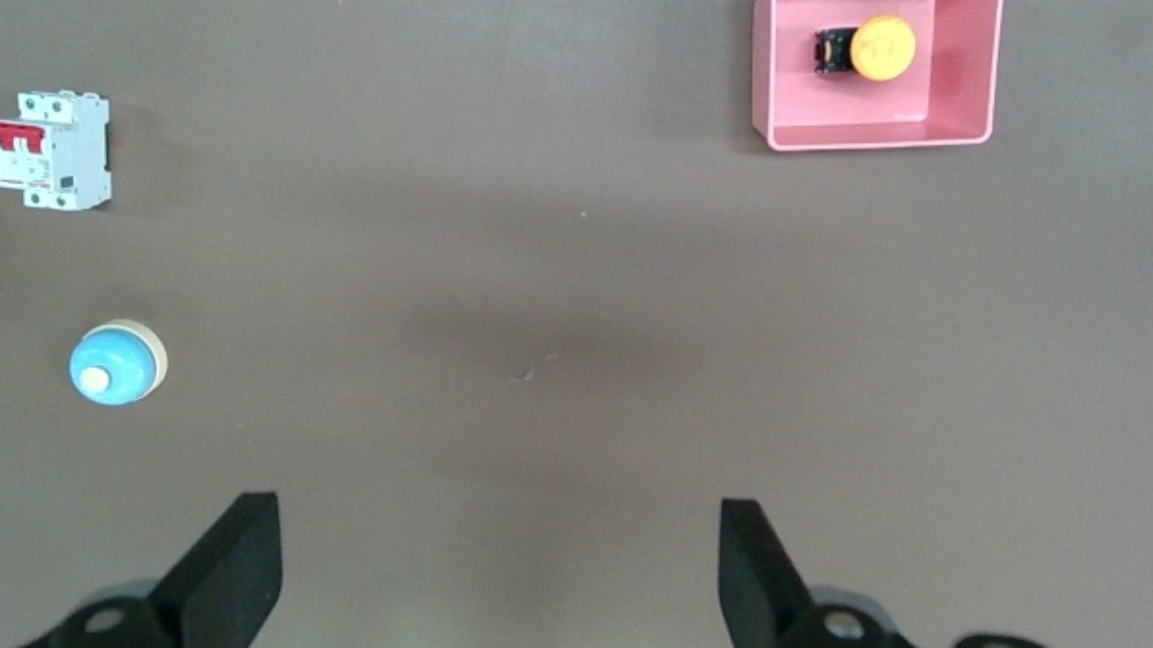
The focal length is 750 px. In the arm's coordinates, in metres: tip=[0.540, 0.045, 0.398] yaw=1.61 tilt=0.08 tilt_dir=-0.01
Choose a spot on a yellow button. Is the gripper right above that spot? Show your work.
Yellow button: pixel (885, 43)
Going straight down, the gripper lands at: (538, 219)
Error right in the picture ~ 0.213 m
Error up in the picture ~ 0.121 m
Picture right, in the arm's axes = (cos(yaw), sin(yaw)) = (cos(1.61), sin(1.61)) = (-0.039, 0.999)
Picture up, in the arm's axes = (-sin(yaw), cos(yaw)) = (-0.999, -0.039)
Move = error right * picture right + error up * picture up = 0.213 * (-0.039, 0.999) + 0.121 * (-0.999, -0.039) = (-0.129, 0.208) m
Target = tip + move = (0.540, 0.045) + (-0.129, 0.208) = (0.411, 0.253) m
Length of the move = sqrt((-0.129)**2 + 0.208**2) = 0.245 m
Lined up (within 0.02 m)? 0.245 >= 0.02, so no
